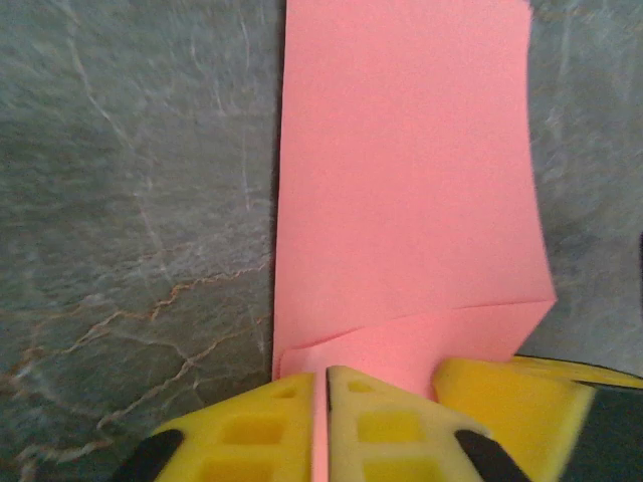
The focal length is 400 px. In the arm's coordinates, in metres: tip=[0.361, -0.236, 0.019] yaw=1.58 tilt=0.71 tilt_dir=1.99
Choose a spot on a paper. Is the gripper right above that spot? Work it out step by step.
Paper: at (402, 171)
Spot straight below the gripper: (301, 374)
Error right in the image ≈ 0.034 m
Error up in the image ≈ 0.050 m
Image right, in the arm's axes = (cos(yaw), sin(yaw)) = (cos(1.58), sin(1.58)) = (-0.009, 1.000)
Image up, in the arm's axes = (-sin(yaw), cos(yaw)) = (-1.000, -0.009)
Move = error right × image right + error up × image up = 0.034 × (-0.009, 1.000) + 0.050 × (-1.000, -0.009) = (-0.050, 0.034) m
Goal = tip + move = (0.361, -0.236) + (-0.050, 0.034) = (0.311, -0.202) m
Distance to move = √((-0.050)² + 0.034²) = 0.060 m
Lined up (within 0.02 m)? 0.060 ≥ 0.02, so no
